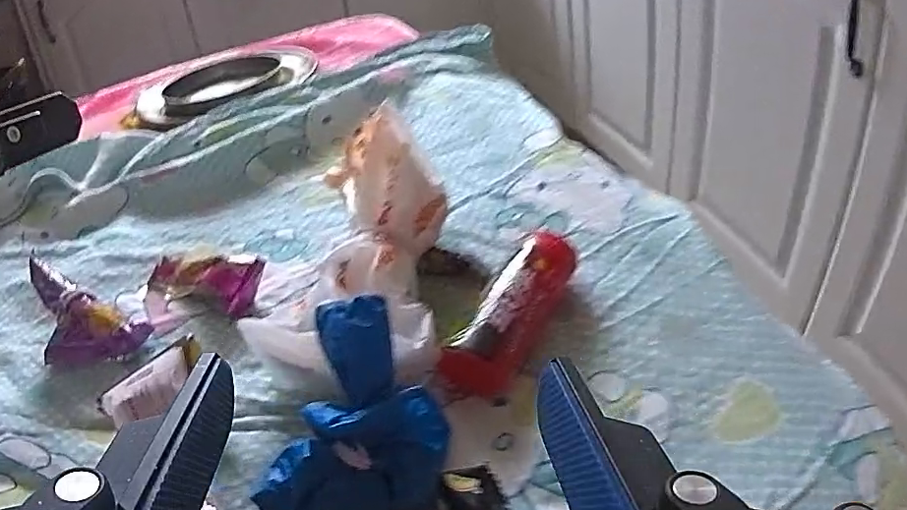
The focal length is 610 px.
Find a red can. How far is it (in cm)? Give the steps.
Location: (524, 294)
Endpoints: (483, 296), (541, 334)
Size in the image = sqrt((541 - 483)^2 + (334 - 296)^2) = 69 px
Physical size ≈ 3.2 cm
Distance = focal length * physical size / size in the image = 610 * 3.2 / 69 = 28.3 cm
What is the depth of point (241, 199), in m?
0.422
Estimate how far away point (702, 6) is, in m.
0.806
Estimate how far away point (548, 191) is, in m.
0.369
